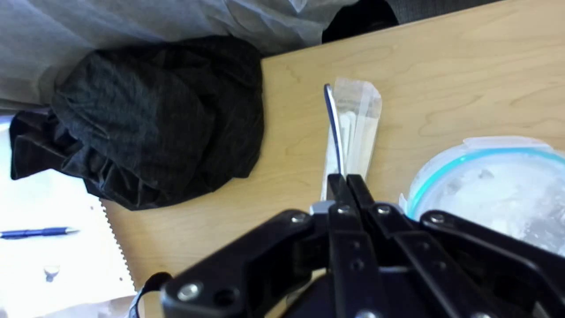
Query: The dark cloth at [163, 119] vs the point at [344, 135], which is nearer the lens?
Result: Out of the dark cloth at [163, 119] and the point at [344, 135], closest to the camera is the dark cloth at [163, 119].
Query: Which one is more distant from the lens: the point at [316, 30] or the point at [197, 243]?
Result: As for the point at [316, 30] and the point at [197, 243], the farther away is the point at [197, 243].
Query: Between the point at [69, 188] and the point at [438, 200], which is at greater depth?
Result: Out of the point at [69, 188] and the point at [438, 200], the one further from the camera is the point at [69, 188].
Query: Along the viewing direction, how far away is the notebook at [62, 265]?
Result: From the lens, the notebook at [62, 265] is about 50.8 cm away.
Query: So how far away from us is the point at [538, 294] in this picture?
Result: The point at [538, 294] is at a depth of 9.3 cm.
